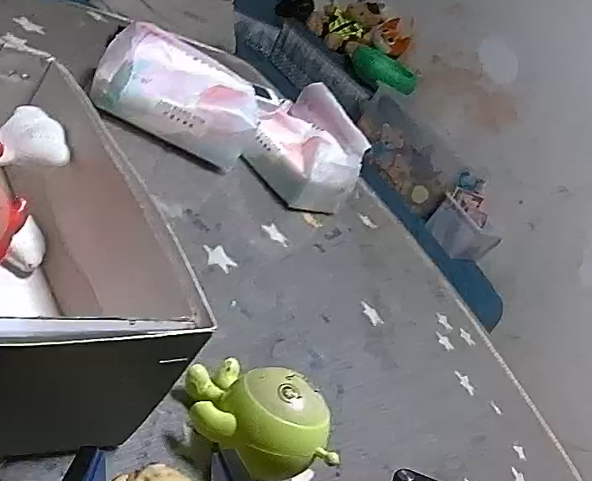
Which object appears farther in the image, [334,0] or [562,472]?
[334,0]

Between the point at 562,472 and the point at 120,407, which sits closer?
the point at 120,407

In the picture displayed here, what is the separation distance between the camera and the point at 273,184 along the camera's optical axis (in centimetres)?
53.3

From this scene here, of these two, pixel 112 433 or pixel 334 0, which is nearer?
pixel 112 433

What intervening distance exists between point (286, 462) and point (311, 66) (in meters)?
2.26

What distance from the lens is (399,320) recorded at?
50.9 centimetres

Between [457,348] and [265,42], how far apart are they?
214.9 cm

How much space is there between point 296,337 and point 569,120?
1.96 metres

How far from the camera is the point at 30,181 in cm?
29.1

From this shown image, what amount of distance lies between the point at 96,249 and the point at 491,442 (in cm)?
35.9

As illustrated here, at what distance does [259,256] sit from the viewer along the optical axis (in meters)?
0.43

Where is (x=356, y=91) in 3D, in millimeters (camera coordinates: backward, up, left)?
(-2229, 541, -232)

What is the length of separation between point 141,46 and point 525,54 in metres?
1.99

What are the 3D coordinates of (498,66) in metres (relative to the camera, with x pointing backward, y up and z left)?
(-2.170, 0.643, -0.766)

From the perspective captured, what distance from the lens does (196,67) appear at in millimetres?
471

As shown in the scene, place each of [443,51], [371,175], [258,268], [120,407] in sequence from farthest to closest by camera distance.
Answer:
[443,51] → [371,175] → [258,268] → [120,407]

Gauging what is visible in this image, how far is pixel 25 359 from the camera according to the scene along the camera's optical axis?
6.05 inches

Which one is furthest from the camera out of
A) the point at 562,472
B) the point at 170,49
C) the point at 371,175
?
the point at 371,175

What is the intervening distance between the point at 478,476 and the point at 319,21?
7.642 feet

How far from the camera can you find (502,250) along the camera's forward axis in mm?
2145

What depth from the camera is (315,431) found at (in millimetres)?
250

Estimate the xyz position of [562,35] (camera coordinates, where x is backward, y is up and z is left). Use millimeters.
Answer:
(-2027, 742, -985)

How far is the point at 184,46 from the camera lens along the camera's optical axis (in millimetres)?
476
